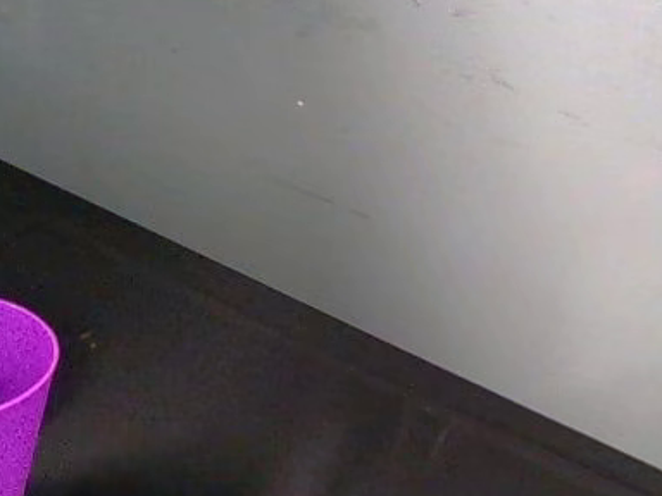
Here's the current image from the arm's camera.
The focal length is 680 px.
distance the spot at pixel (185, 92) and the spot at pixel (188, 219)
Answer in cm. About 15.1 cm.
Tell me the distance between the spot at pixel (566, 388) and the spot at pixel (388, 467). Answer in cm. About 44.1 cm.
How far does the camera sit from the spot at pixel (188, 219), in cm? About 84.6 cm.
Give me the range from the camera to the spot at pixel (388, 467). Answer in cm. About 33.5 cm.
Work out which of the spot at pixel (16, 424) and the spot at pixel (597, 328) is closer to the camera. The spot at pixel (16, 424).
